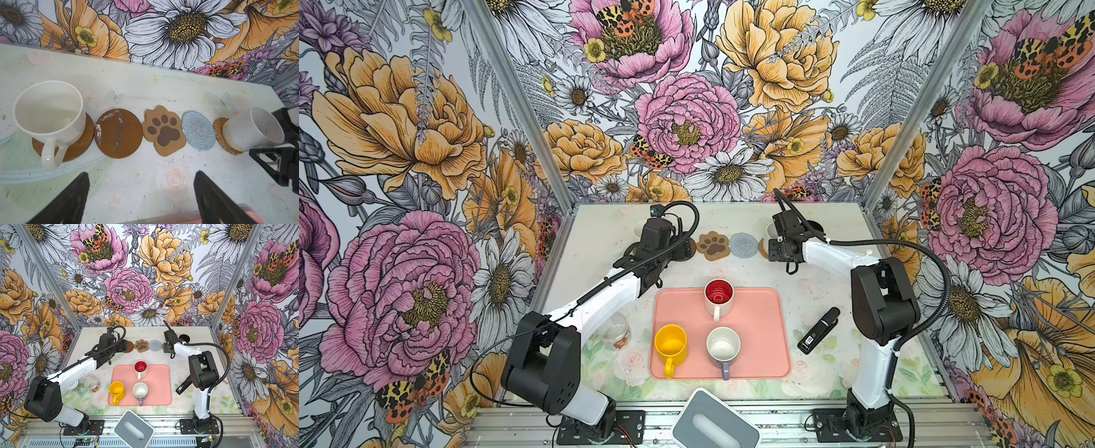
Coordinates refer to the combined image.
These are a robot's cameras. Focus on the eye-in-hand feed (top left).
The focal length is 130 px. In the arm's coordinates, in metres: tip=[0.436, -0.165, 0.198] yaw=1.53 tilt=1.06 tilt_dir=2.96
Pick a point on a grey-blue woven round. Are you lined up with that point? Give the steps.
Grey-blue woven round: pixel (198, 131)
Going straight down, the gripper lands at: (117, 190)
Gap right in the image: about 0.210 m
Gap up in the image: about 0.130 m
Image right, in the arm's axes = (cos(yaw), sin(yaw)) = (cos(1.53), sin(1.53)) = (0.041, 0.999)
Image up, in the arm's axes = (-sin(yaw), cos(yaw)) = (-0.999, 0.041)
Move = gap right * image right + gap up * image up = 0.210 * (0.041, 0.999) + 0.130 * (-0.999, 0.041) = (-0.121, 0.215) m
Goal = tip + move = (0.436, -0.165) + (-0.121, 0.215) = (0.315, 0.050) m
Length of the move = sqrt((-0.121)^2 + 0.215^2) = 0.247 m
Lined up (within 0.02 m)? 0.247 >= 0.02, so no
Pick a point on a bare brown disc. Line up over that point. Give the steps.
Bare brown disc: pixel (119, 133)
Going straight down, the gripper lands at: (117, 190)
Gap right in the image: about -0.007 m
Gap up in the image: about 0.103 m
Image right, in the arm's axes = (cos(yaw), sin(yaw)) = (cos(1.53), sin(1.53)) = (0.041, 0.999)
Image up, in the arm's axes = (-sin(yaw), cos(yaw)) = (-0.999, 0.041)
Move = gap right * image right + gap up * image up = -0.007 * (0.041, 0.999) + 0.103 * (-0.999, 0.041) = (-0.103, -0.003) m
Goal = tip + move = (0.436, -0.165) + (-0.103, -0.003) = (0.333, -0.168) m
Length of the move = sqrt((-0.103)^2 + (-0.003)^2) = 0.103 m
Lined up already (within 0.02 m)? 0.103 >= 0.02, so no
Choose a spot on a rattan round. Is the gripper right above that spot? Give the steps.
Rattan round: pixel (220, 133)
Going straight down, the gripper lands at: (117, 190)
Gap right in the image: about 0.282 m
Gap up in the image: about 0.131 m
Image right, in the arm's axes = (cos(yaw), sin(yaw)) = (cos(1.53), sin(1.53)) = (0.041, 0.999)
Image up, in the arm's axes = (-sin(yaw), cos(yaw)) = (-0.999, 0.041)
Move = gap right * image right + gap up * image up = 0.282 * (0.041, 0.999) + 0.131 * (-0.999, 0.041) = (-0.119, 0.287) m
Goal = tip + move = (0.436, -0.165) + (-0.119, 0.287) = (0.317, 0.122) m
Length of the move = sqrt((-0.119)^2 + 0.287^2) = 0.311 m
Lined up (within 0.02 m)? 0.311 >= 0.02, so no
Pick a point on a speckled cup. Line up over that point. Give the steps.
Speckled cup: pixel (247, 129)
Going straight down, the gripper lands at: (117, 190)
Gap right in the image: about 0.280 m
Gap up in the image: about 0.109 m
Image right, in the arm's axes = (cos(yaw), sin(yaw)) = (cos(1.53), sin(1.53)) = (0.041, 0.999)
Image up, in the arm's axes = (-sin(yaw), cos(yaw)) = (-0.999, 0.041)
Move = gap right * image right + gap up * image up = 0.280 * (0.041, 0.999) + 0.109 * (-0.999, 0.041) = (-0.097, 0.284) m
Goal = tip + move = (0.436, -0.165) + (-0.097, 0.284) = (0.339, 0.119) m
Length of the move = sqrt((-0.097)^2 + 0.284^2) = 0.300 m
Lined up already (within 0.02 m)? 0.300 >= 0.02, so no
